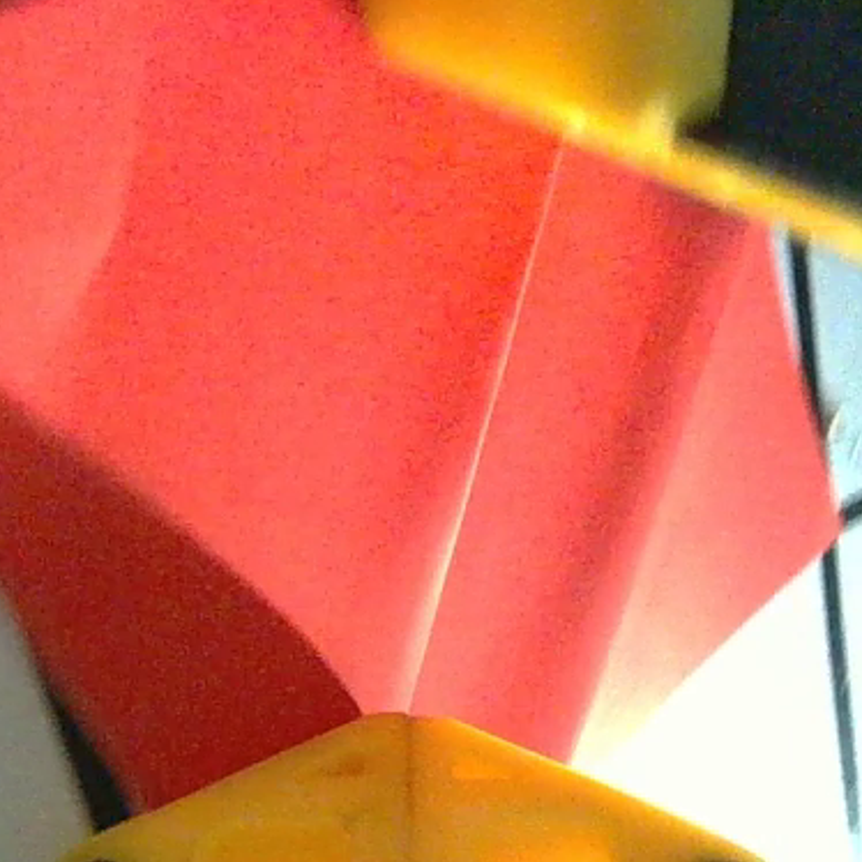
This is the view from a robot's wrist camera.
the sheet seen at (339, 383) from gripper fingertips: 4.0 cm
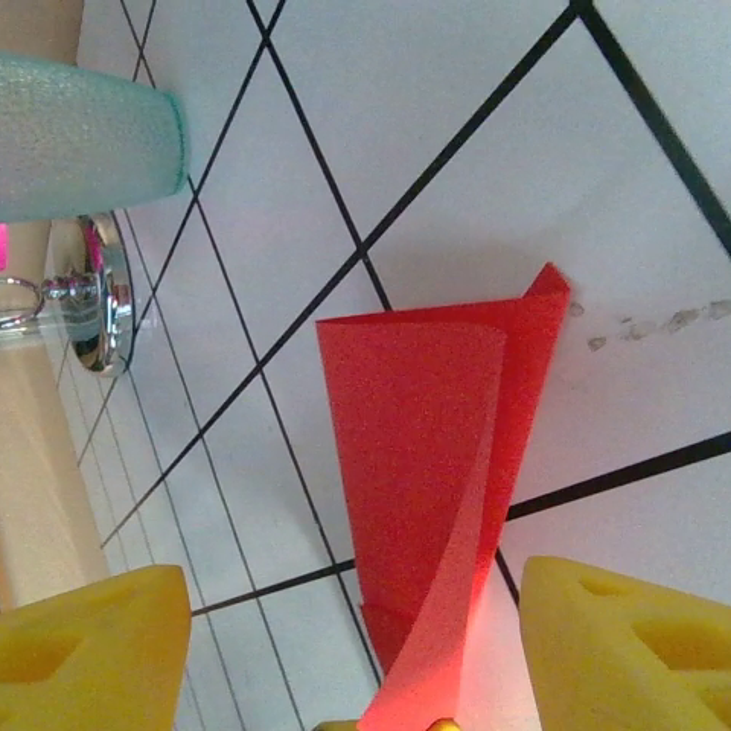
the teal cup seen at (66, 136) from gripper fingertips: 25.3 cm
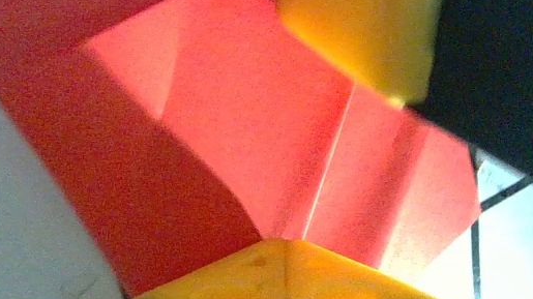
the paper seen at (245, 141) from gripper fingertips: 3.0 cm
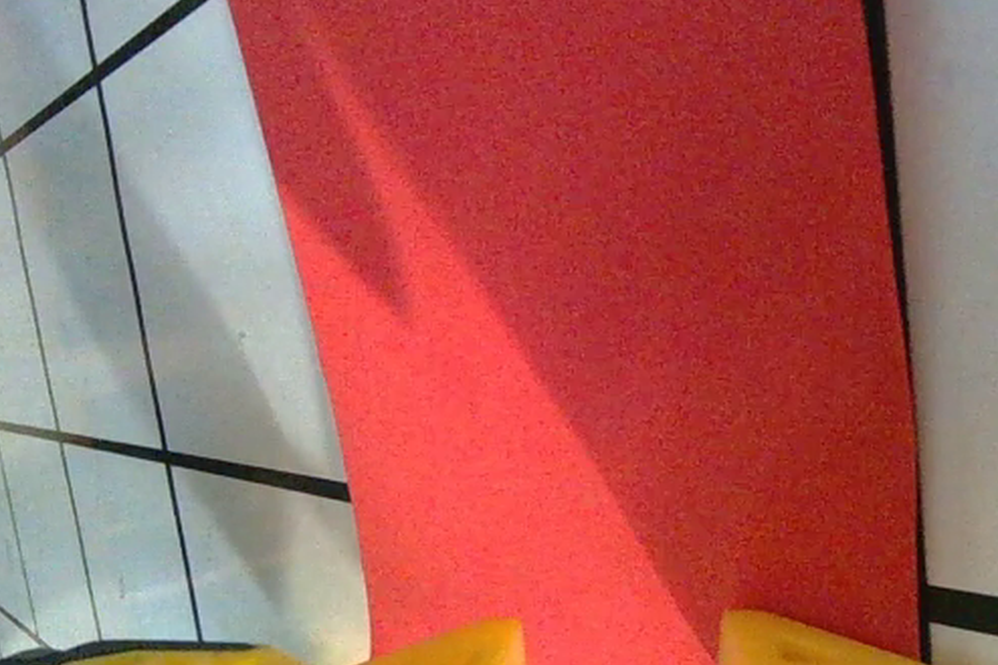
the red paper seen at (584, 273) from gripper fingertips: 4.6 cm
